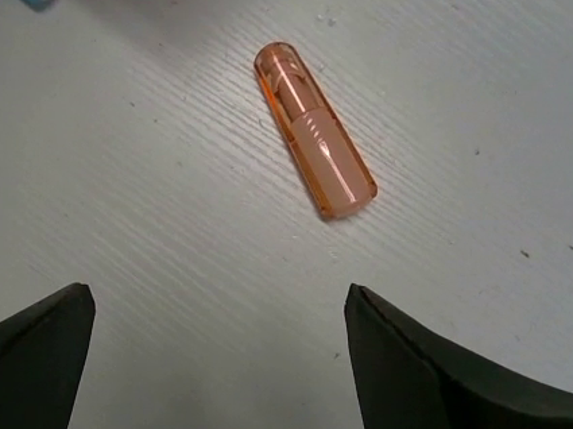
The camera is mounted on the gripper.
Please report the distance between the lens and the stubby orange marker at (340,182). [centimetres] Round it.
23 cm.
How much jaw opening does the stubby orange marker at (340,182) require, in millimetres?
24 mm.
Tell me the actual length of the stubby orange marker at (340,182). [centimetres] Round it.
8 cm.
